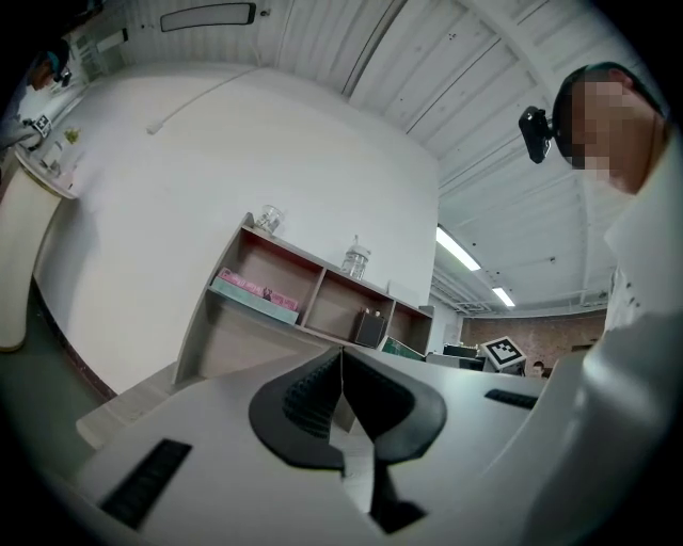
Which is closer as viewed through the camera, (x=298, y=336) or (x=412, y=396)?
(x=412, y=396)

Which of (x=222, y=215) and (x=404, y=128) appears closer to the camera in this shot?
(x=222, y=215)

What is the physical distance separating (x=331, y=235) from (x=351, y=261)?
0.183 m

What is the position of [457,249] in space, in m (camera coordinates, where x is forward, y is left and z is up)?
(1.878, -1.542, 0.288)

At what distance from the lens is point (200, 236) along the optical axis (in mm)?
501

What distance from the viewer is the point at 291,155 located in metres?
0.717

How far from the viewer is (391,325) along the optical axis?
0.740 metres

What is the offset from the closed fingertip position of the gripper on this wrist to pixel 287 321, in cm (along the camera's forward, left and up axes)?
(30.4, 15.6, -8.6)

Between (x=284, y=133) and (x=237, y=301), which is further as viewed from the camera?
(x=284, y=133)

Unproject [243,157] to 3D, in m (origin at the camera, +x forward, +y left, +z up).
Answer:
(0.617, 0.478, 0.553)

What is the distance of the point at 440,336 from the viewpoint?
4447 mm

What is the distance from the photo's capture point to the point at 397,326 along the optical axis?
752 mm

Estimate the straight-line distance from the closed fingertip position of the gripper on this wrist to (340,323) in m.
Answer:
0.570

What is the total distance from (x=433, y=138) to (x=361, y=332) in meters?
1.855

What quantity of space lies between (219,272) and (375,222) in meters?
0.730

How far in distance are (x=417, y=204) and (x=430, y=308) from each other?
719 millimetres

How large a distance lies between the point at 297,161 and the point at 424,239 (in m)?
0.874

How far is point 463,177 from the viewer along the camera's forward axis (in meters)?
1.418

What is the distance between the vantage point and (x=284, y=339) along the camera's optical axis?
563 millimetres

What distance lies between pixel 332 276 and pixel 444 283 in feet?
12.699

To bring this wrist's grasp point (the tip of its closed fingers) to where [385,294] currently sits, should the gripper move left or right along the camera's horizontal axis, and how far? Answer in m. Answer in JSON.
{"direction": "right", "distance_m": 0.161}

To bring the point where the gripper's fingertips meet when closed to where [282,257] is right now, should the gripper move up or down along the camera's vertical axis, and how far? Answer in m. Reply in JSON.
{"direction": "up", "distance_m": 0.104}

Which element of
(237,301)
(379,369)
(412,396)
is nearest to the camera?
(412,396)

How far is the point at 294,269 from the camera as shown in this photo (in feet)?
2.051

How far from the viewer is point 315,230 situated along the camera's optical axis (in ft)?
2.259

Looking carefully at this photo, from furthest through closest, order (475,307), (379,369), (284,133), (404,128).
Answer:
(475,307), (404,128), (284,133), (379,369)

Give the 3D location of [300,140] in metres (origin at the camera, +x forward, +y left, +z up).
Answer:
(0.756, 0.237, 0.745)
